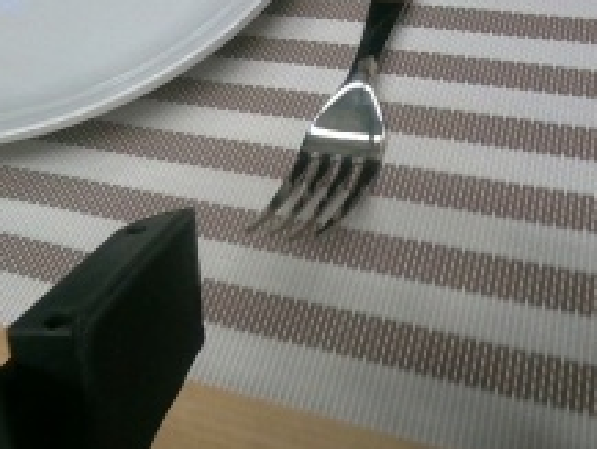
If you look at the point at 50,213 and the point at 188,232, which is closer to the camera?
the point at 188,232

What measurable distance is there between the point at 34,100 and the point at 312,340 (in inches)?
5.04

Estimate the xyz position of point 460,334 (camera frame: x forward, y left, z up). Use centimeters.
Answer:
(13.7, -3.8, -2.6)

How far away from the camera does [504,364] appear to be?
0.131 metres

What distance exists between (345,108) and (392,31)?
3.6cm

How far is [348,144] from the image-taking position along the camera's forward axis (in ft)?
0.563

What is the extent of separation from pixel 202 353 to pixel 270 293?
0.073 ft

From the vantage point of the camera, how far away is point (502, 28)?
186 millimetres

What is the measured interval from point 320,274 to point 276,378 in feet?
0.094

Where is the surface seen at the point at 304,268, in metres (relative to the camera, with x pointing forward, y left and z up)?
(0.156, -0.002, -0.011)

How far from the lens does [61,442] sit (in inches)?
2.77

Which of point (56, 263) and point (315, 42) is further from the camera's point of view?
point (315, 42)

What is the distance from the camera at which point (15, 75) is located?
0.220 meters

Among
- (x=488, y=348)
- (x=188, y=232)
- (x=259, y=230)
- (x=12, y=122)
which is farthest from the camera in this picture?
(x=12, y=122)

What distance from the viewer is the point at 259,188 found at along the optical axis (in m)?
0.173

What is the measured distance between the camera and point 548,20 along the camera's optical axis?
18.3 cm

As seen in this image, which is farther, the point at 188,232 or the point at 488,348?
the point at 488,348

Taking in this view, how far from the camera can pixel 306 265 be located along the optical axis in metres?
0.156

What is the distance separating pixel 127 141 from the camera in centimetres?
19.4

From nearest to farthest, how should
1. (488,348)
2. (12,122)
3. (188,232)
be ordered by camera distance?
(188,232), (488,348), (12,122)

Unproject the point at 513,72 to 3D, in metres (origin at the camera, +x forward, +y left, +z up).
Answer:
(0.175, -0.065, 0.046)

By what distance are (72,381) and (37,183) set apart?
0.458ft
